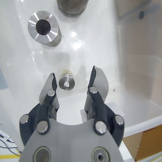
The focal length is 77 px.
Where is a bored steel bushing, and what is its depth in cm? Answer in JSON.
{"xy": [44, 29], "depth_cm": 9.9}
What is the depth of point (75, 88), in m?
0.170
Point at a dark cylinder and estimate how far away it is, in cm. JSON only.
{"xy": [73, 3], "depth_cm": 9.3}
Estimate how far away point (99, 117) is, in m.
0.063
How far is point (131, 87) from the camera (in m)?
0.149
